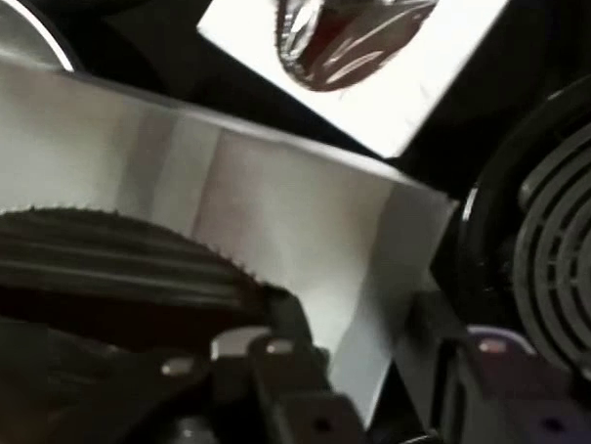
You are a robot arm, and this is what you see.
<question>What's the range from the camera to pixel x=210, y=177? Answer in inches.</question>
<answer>6.9 in</answer>
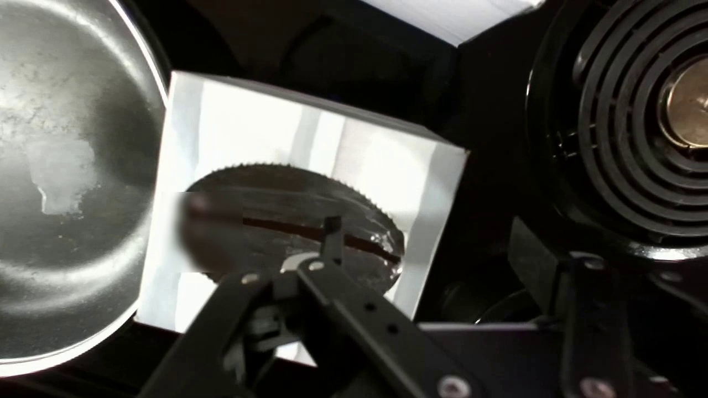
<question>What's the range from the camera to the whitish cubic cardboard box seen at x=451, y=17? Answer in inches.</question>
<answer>8.4 in</answer>
